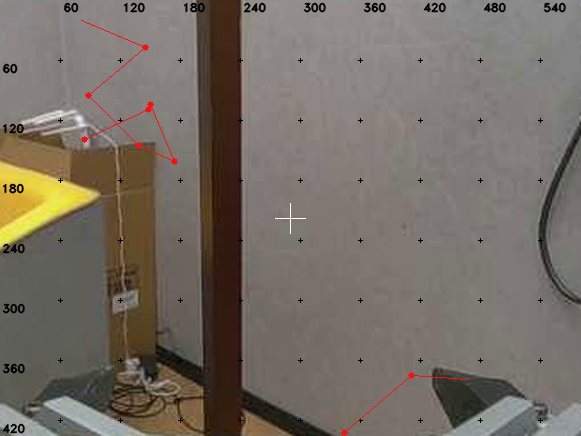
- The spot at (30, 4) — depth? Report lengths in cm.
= 179.4
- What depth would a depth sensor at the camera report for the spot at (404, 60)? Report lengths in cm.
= 117.0
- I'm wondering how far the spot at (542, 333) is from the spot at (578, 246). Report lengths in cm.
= 16.0
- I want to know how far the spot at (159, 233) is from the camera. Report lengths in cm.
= 172.9
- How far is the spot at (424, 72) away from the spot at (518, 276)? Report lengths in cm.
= 37.0
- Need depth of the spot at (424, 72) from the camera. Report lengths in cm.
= 115.0
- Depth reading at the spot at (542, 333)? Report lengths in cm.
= 110.2
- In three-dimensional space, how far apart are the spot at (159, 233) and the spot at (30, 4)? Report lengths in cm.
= 73.1
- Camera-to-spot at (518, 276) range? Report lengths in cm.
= 111.5
